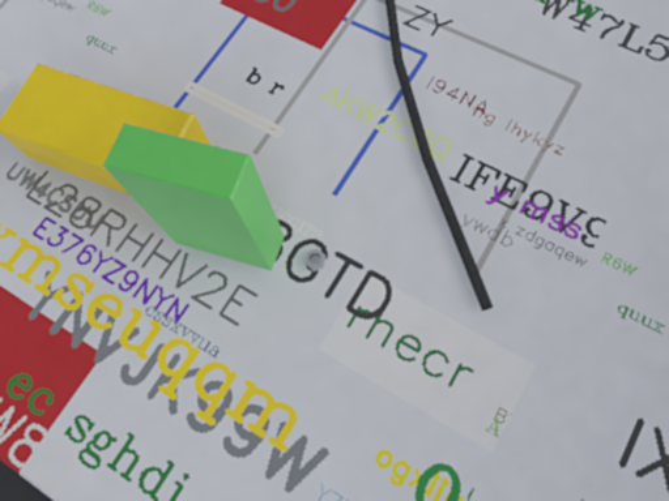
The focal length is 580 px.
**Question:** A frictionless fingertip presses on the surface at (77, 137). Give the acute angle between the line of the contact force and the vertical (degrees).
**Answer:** approximately 0 deg

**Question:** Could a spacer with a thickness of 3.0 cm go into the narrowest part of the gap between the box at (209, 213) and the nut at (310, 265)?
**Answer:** no

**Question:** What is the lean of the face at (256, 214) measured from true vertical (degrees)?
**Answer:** approximately 0 deg

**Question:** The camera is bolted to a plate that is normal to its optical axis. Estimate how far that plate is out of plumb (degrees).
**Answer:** approximately 70 deg

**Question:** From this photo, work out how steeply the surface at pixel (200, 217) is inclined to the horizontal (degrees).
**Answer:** approximately 90 deg

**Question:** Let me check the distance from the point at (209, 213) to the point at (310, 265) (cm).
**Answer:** approximately 7.1 cm

